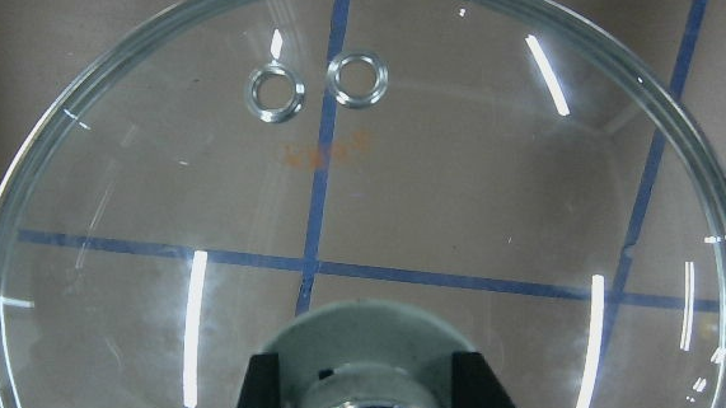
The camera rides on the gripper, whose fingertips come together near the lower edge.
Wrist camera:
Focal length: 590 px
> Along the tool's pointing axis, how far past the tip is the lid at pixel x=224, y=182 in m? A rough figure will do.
0.25 m.
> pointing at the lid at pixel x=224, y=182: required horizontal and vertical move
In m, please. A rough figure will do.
0.08 m to the left, 0.03 m up.
